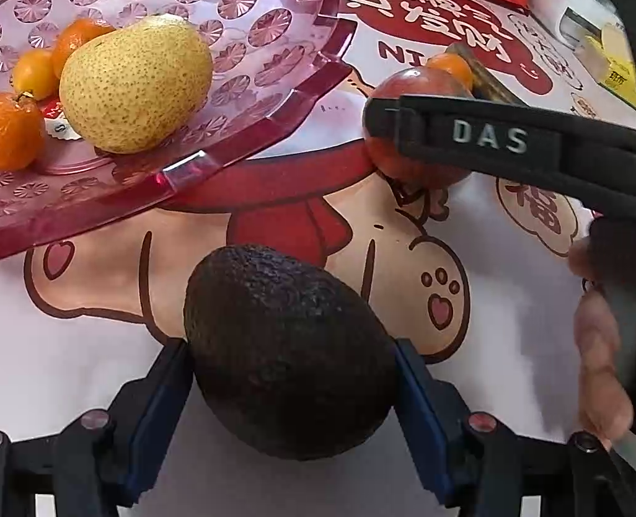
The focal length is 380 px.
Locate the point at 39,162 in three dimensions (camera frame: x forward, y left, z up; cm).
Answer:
(15.6, 14.4, 5.0)

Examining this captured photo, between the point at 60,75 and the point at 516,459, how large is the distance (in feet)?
0.841

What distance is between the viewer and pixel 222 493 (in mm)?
113

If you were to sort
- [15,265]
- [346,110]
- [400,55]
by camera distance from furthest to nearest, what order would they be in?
[400,55] > [346,110] > [15,265]

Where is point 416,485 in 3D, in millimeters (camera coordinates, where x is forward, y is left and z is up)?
(128, -41, -89)

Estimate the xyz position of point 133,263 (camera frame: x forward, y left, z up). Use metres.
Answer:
(0.147, 0.077, -0.003)

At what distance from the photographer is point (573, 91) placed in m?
0.378

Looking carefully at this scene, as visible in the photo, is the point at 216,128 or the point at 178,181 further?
the point at 216,128

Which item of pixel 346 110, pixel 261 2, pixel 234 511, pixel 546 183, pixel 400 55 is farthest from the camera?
pixel 400 55

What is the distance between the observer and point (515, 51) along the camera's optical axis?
384 millimetres

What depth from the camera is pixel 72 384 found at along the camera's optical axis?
117mm

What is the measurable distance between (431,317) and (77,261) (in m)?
0.160

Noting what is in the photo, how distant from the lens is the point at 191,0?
0.672ft

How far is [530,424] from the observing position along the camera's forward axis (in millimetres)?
150

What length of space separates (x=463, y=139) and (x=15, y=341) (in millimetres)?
177

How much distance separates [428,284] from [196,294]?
0.110 metres

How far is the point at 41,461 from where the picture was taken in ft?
0.191

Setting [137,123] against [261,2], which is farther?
[261,2]

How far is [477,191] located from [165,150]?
17.8cm

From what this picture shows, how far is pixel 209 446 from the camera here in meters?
0.120

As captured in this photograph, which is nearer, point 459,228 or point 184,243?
point 184,243

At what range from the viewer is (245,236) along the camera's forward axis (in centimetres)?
16.6

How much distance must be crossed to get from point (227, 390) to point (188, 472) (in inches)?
2.01
